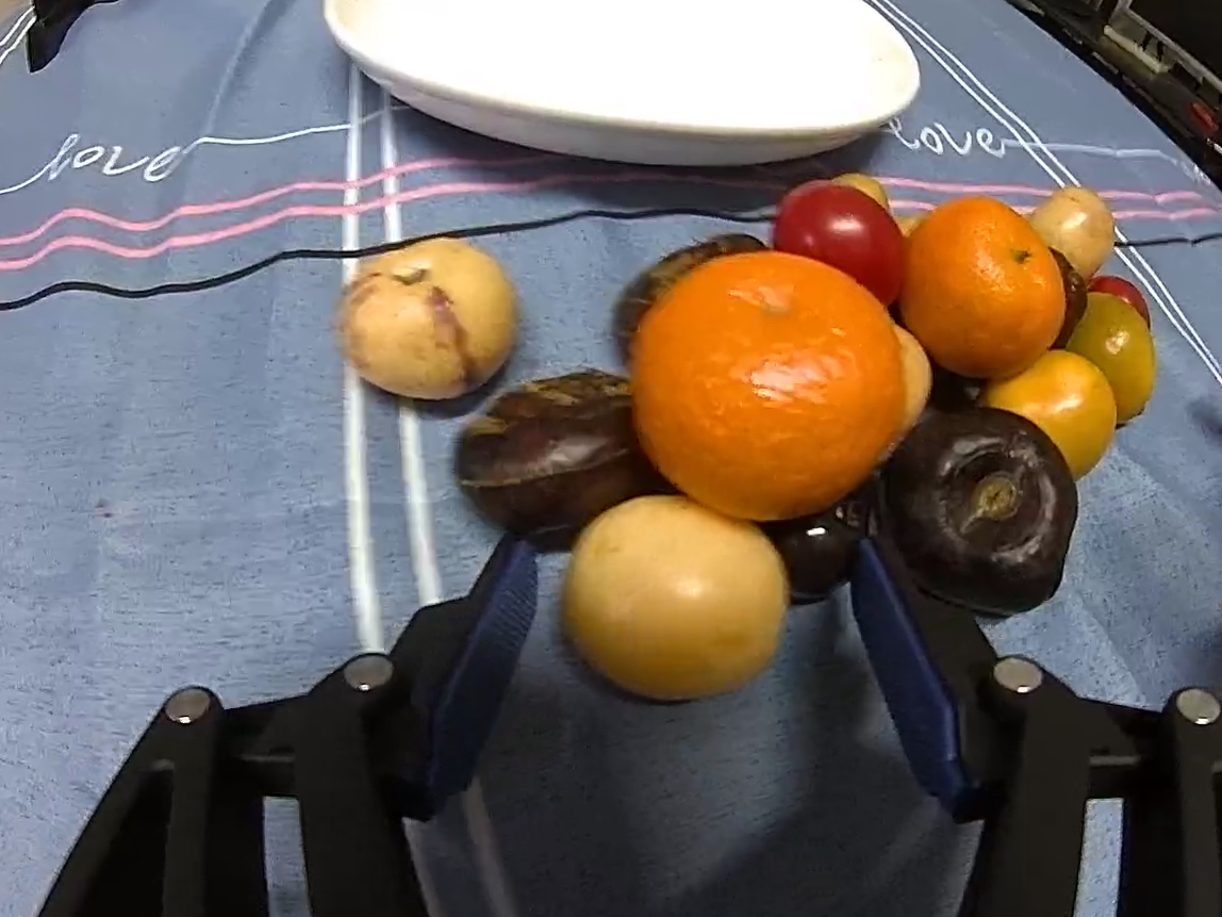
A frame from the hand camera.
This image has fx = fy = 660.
(1) More than 9cm wide: is that true of the round yellow fruit? Return JSON.
Solution: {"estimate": false}
(2) For this photo, is the round yellow fruit or the white oval plate closer to the camera? Return JSON.
Solution: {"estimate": "round yellow fruit"}
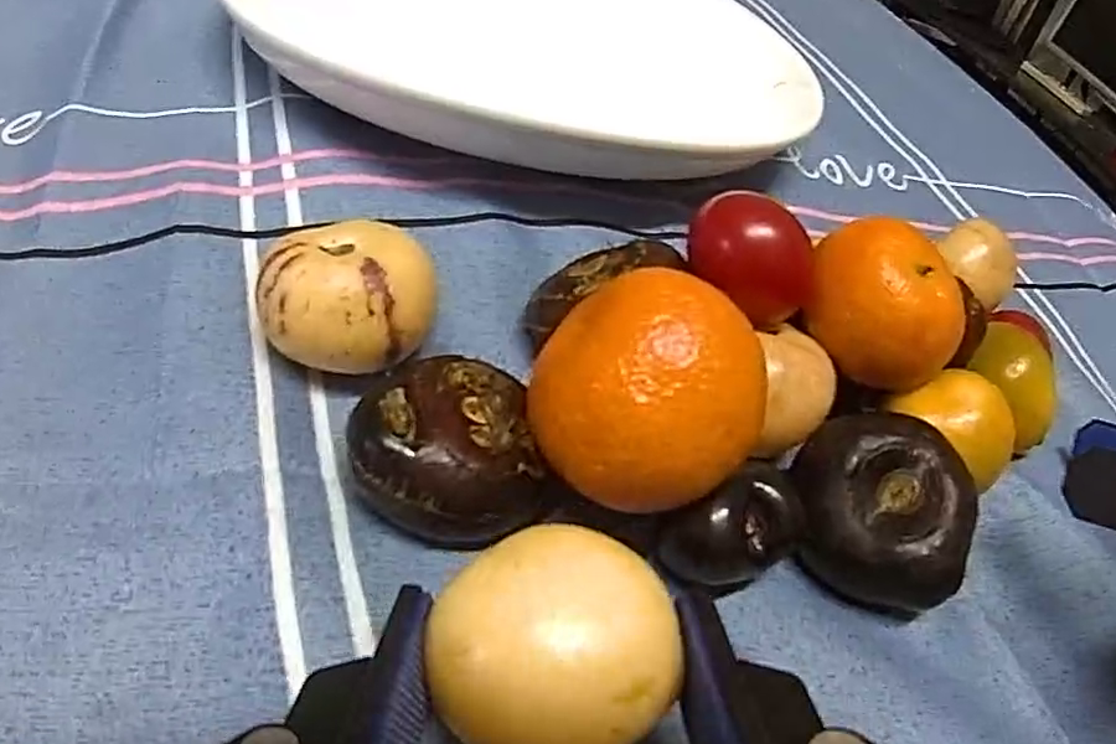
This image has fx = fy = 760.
(3) More than 9cm wide: is that true of the speckled cream fruit? Return JSON.
Solution: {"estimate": false}
(4) For this photo, is the speckled cream fruit or the empty white dish closer to the camera? Return JSON.
Solution: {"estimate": "speckled cream fruit"}
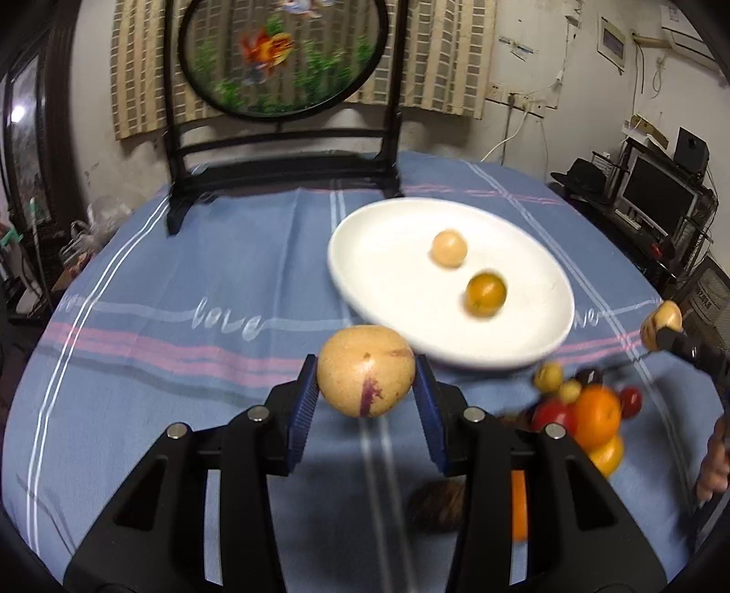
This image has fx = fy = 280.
(5) More than 8.4cm wide: is that true of the pale purple-streaked fruit? Return JSON.
Solution: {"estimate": false}
(6) For this photo, is the white plate or the pale purple-streaked fruit closer to the camera? Return JSON.
Solution: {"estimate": "pale purple-streaked fruit"}
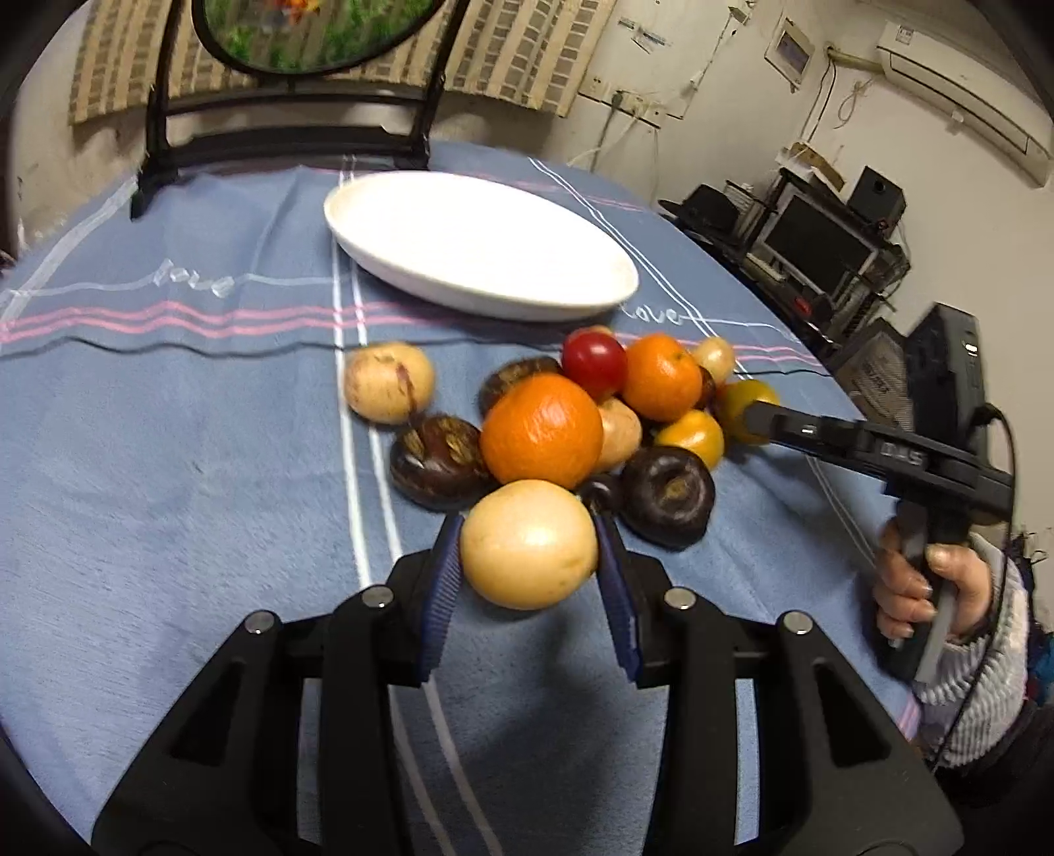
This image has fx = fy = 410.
(7) More than 10cm wide: is that true of the pale fruit? Return JSON.
Solution: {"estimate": false}
